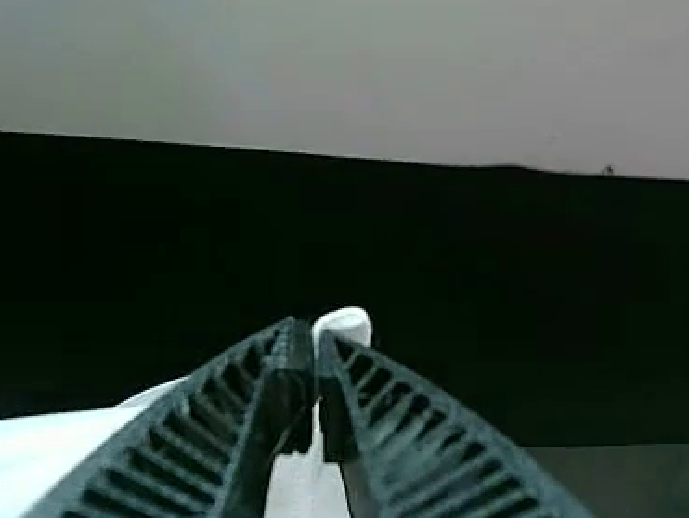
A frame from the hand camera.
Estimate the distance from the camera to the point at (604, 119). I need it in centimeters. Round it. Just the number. 40
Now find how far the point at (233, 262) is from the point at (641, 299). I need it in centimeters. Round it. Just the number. 19
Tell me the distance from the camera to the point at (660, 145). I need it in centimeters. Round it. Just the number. 42
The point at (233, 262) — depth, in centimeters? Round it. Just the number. 39
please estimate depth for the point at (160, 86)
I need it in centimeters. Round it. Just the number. 40
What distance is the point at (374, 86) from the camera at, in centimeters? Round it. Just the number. 39
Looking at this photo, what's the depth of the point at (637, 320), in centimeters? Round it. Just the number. 38
